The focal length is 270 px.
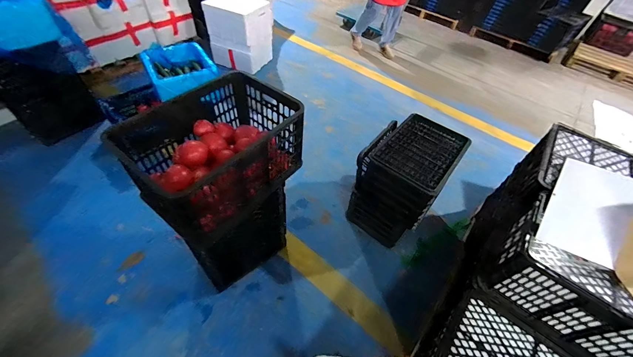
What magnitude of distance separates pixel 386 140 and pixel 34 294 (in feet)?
6.142

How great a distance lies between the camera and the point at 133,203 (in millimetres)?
1666

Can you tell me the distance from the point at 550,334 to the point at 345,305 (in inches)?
28.34

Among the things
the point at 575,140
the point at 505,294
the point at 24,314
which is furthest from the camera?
the point at 24,314

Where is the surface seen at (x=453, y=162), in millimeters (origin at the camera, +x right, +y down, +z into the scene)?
(600, -70, 1192)

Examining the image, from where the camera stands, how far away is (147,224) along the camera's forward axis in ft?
5.054

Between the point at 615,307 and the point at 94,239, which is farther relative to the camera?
the point at 94,239

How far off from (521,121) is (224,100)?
251.0 centimetres

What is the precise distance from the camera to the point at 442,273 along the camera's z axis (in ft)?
4.591

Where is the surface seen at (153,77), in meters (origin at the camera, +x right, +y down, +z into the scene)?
(-1.088, -0.672, 1.821)

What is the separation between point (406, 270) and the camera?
1.436 metres

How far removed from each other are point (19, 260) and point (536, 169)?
2.521 meters

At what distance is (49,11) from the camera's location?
182.6 centimetres

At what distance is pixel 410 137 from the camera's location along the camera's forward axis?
1.310m

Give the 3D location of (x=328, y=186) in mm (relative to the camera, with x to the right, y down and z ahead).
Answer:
(77, 50, 1700)

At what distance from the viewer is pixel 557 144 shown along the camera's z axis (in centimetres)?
110.9

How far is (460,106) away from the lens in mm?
2541

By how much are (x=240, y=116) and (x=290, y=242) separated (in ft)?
2.573

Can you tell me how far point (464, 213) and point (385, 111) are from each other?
115.4cm

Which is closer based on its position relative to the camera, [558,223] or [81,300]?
[558,223]

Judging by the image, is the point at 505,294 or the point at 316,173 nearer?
the point at 505,294

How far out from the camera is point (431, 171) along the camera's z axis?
1180 millimetres

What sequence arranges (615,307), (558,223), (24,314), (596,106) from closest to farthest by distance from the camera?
(615,307), (558,223), (24,314), (596,106)
